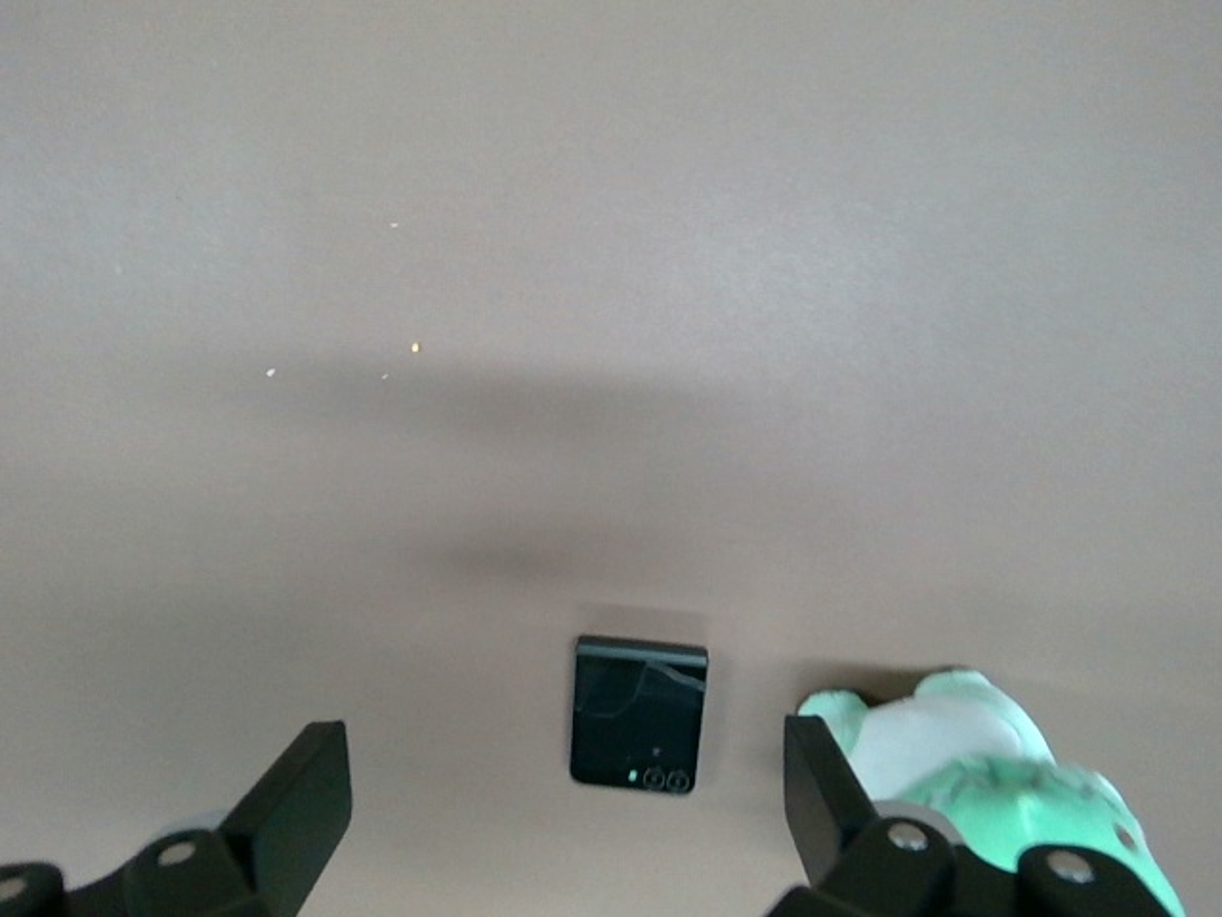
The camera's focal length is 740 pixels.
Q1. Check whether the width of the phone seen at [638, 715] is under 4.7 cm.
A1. nope

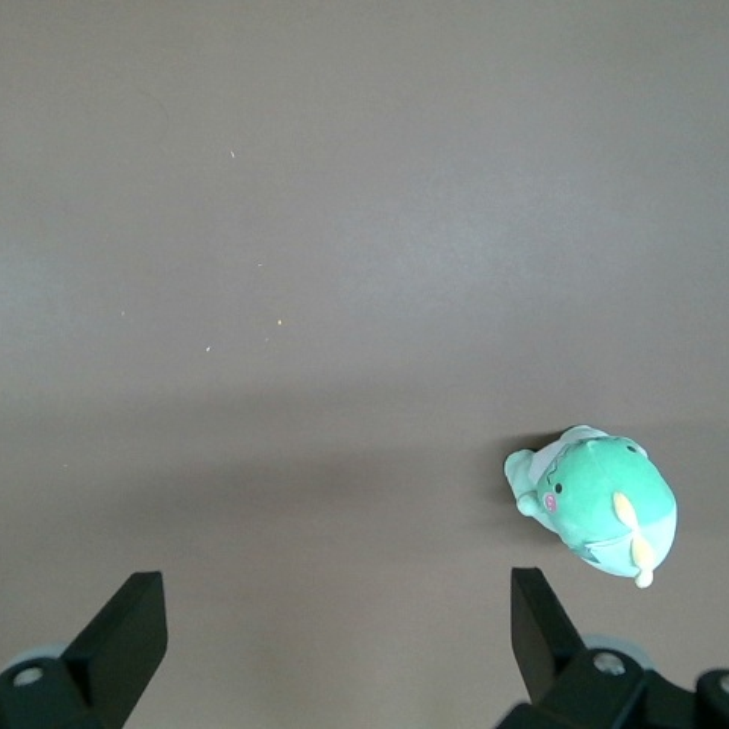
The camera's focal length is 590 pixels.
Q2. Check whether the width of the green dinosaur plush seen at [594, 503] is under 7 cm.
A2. nope

